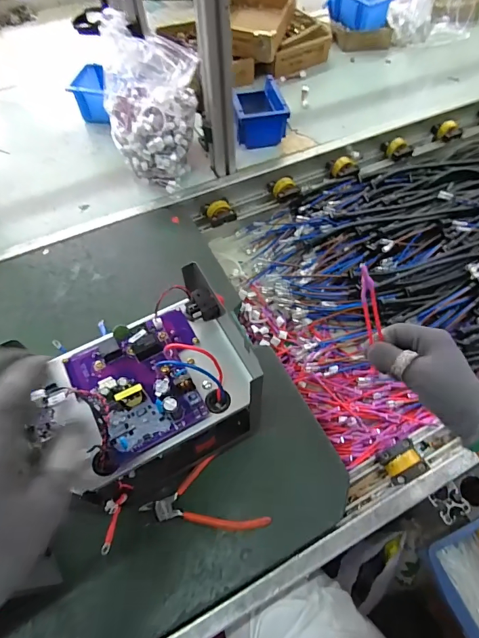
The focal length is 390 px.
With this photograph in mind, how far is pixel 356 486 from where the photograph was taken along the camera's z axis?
0.527m

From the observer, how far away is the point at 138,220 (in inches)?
28.05

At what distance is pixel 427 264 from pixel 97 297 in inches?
23.21

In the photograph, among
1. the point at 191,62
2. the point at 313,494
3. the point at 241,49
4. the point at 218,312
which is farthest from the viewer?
the point at 241,49

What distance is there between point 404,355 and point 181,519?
0.318 metres

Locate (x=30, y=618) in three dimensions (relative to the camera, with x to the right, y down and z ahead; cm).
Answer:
(-22.5, 32.4, 42.1)

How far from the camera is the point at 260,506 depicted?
0.465 m

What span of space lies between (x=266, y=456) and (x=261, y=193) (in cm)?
55.3

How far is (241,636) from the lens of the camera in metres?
0.530

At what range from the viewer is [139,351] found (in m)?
0.406

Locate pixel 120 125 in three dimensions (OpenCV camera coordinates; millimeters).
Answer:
(-206, -336, 711)

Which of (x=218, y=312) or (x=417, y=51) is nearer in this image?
(x=218, y=312)

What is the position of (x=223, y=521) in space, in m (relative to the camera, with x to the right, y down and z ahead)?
(-0.019, 0.244, 0.459)

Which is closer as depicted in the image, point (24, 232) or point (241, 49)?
point (24, 232)

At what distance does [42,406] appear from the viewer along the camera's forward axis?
0.375 meters

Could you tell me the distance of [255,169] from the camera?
2.593 feet

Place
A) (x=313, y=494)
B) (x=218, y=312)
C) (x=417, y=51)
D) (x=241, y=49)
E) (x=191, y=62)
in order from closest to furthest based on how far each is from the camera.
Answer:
(x=218, y=312) → (x=313, y=494) → (x=191, y=62) → (x=241, y=49) → (x=417, y=51)

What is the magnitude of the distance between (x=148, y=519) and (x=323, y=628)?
28.6 cm

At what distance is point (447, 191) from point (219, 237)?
0.475 meters

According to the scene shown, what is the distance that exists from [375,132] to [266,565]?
2.820 ft

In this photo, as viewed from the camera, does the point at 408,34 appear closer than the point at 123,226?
No

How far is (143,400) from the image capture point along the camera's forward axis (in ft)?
1.281

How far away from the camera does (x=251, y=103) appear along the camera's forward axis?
0.866 meters
